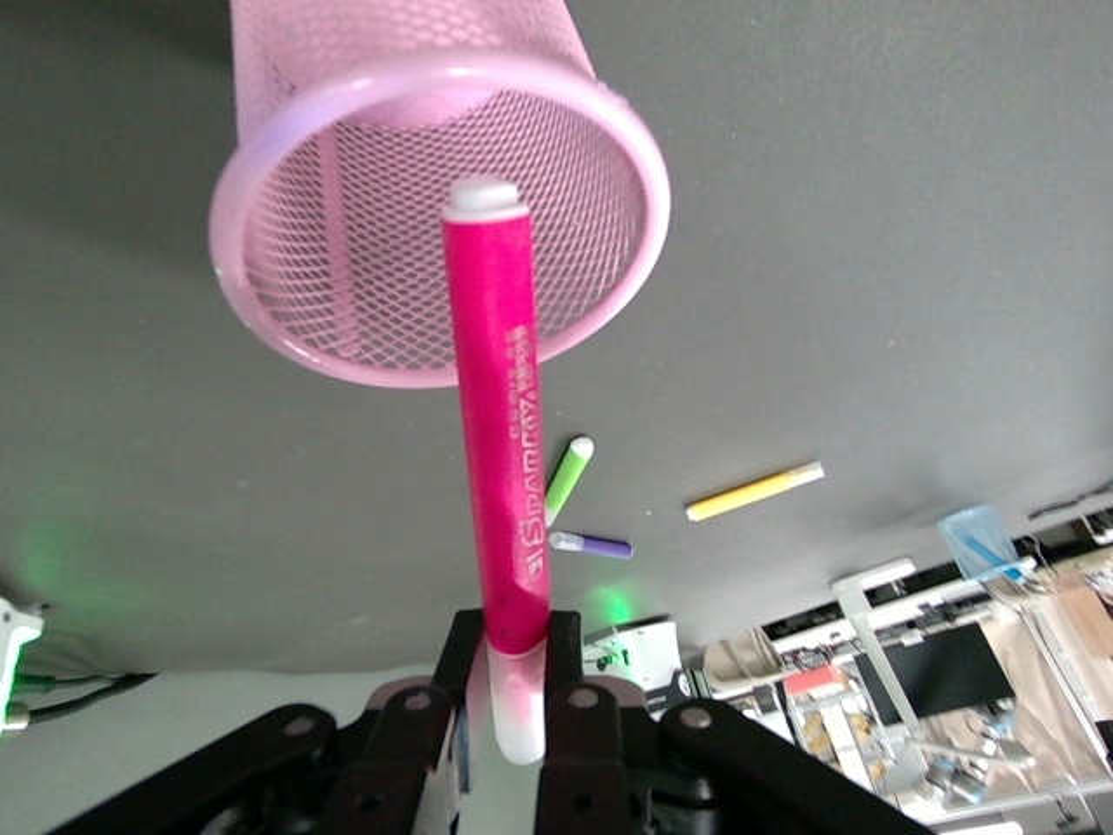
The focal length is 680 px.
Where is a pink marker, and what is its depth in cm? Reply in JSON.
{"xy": [489, 242], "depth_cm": 10.5}
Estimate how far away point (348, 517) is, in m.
0.459
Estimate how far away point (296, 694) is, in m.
0.843
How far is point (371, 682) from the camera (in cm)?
95.4
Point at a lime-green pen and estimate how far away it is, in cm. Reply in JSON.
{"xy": [578, 453], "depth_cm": 44.6}
